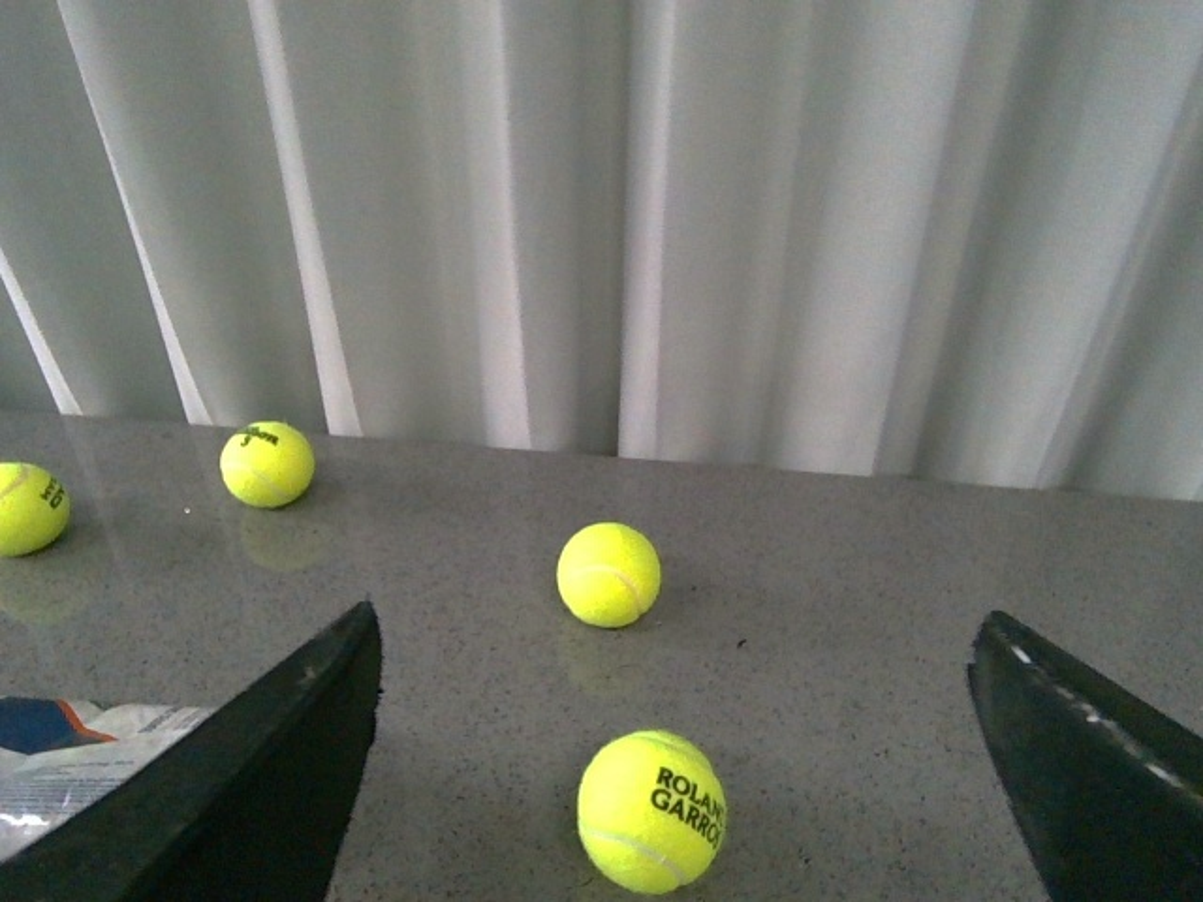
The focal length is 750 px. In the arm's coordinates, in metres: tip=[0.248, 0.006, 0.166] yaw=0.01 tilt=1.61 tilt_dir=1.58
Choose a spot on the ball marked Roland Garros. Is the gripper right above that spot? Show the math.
Ball marked Roland Garros: pixel (653, 810)
Spot straight below the gripper: below the image
Error right in the image ≈ 0.009 m
Error up in the image ≈ 0.125 m
Image right, in the arm's axes = (cos(yaw), sin(yaw)) = (cos(0.01), sin(0.01)) = (1.000, 0.010)
Image up, in the arm's axes = (-sin(yaw), cos(yaw)) = (-0.010, 1.000)
Move = error right * image right + error up * image up = 0.009 * (1.000, 0.010) + 0.125 * (-0.010, 1.000) = (0.008, 0.125) m
Goal = tip + move = (0.248, 0.006) + (0.008, 0.125) = (0.256, 0.131) m
Distance to move = sqrt(0.008^2 + 0.125^2) = 0.125 m
Lined up (within 0.02 m)? 0.125 >= 0.02, so no
